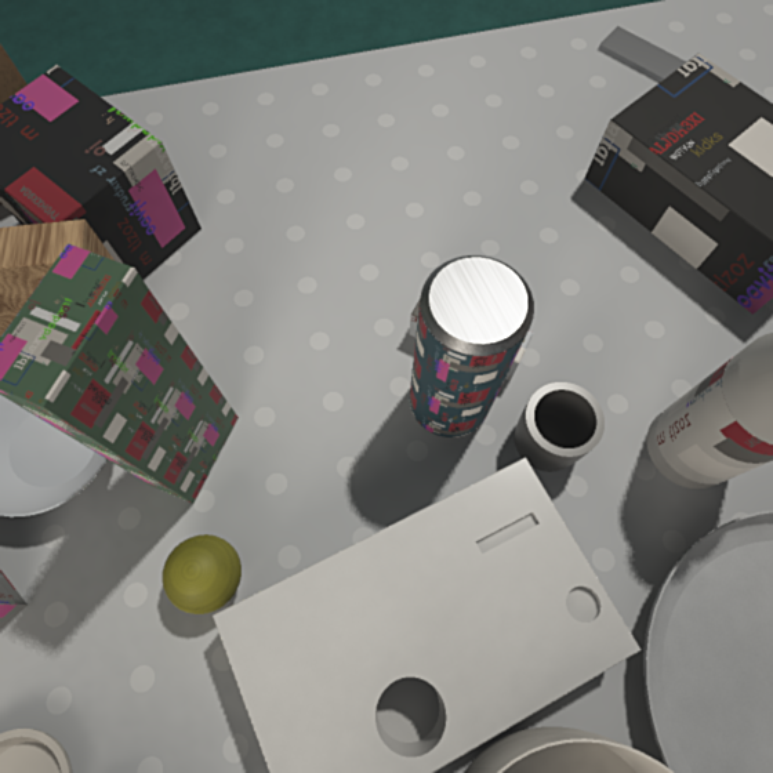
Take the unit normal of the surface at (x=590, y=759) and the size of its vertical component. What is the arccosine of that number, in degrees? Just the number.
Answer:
0
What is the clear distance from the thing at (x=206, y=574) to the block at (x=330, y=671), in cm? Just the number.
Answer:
0.5
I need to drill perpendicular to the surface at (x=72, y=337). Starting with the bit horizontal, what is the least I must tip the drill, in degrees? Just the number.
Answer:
90
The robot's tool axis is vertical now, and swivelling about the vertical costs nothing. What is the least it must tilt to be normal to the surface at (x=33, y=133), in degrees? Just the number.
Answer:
0
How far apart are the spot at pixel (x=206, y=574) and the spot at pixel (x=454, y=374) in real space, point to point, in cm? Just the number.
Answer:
16.9
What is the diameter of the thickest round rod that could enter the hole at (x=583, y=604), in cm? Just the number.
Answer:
1.8
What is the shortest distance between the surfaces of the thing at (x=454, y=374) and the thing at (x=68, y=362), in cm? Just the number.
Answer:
11.2
